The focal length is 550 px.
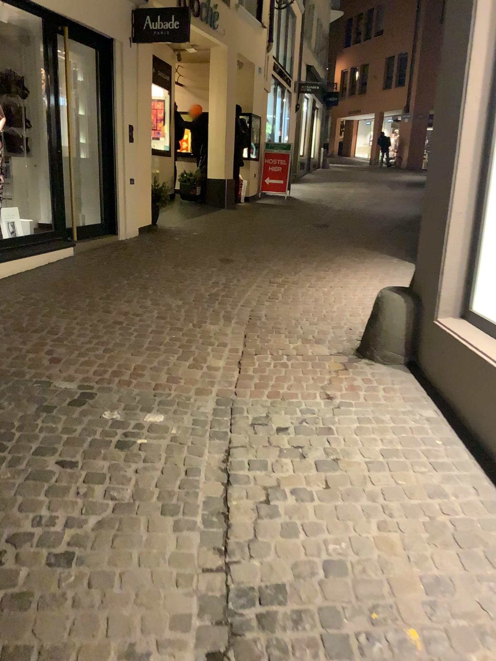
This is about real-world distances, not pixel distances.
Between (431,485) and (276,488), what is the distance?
65cm

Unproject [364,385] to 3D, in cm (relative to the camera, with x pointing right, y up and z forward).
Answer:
(69, -36, 323)

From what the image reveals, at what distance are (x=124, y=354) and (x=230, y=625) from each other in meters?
2.16

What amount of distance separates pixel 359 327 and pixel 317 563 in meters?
2.54

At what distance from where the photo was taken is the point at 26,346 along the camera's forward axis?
3.51m

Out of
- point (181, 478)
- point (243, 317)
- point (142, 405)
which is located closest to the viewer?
point (181, 478)

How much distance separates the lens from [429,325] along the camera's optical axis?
3.27 metres

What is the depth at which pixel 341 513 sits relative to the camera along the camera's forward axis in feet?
6.96

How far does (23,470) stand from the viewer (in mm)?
2254

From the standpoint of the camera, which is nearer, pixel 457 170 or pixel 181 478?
pixel 181 478

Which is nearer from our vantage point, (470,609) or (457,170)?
(470,609)

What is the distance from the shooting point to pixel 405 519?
2096 millimetres

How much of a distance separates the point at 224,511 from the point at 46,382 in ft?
4.74

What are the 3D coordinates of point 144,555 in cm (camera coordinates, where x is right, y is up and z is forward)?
(-35, -79, 187)

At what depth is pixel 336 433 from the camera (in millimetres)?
2703

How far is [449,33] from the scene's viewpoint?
122 inches

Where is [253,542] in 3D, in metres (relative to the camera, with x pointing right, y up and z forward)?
(0.02, -0.79, 1.97)

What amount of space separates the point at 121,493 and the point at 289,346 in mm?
1880

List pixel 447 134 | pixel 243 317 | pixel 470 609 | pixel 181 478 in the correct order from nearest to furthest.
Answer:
pixel 470 609 < pixel 181 478 < pixel 447 134 < pixel 243 317

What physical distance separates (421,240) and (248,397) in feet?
4.85

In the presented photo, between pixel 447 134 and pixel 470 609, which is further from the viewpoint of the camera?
pixel 447 134

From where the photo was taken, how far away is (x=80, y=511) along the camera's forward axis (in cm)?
205

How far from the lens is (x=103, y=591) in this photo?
1.71m
